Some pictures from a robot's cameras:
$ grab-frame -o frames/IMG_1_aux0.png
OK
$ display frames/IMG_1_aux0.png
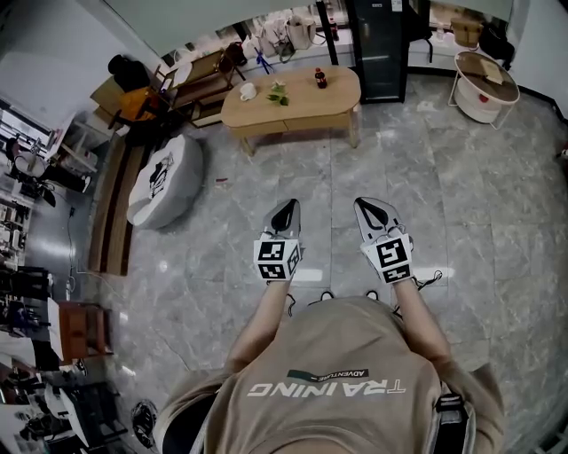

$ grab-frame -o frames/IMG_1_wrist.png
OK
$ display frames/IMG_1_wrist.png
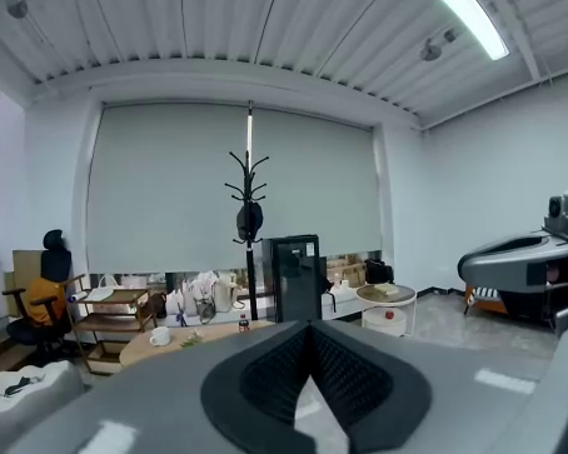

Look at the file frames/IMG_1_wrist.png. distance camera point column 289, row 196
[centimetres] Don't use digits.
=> Two hundred seven centimetres.
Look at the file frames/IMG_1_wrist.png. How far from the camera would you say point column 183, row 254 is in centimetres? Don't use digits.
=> One hundred seventy-eight centimetres.
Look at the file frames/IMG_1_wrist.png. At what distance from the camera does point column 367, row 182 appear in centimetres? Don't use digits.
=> Two hundred forty centimetres.
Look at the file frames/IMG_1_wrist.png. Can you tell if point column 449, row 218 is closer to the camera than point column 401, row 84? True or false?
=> False.
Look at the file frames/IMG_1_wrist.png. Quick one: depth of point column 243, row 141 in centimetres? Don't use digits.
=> One hundred ninety-eight centimetres.
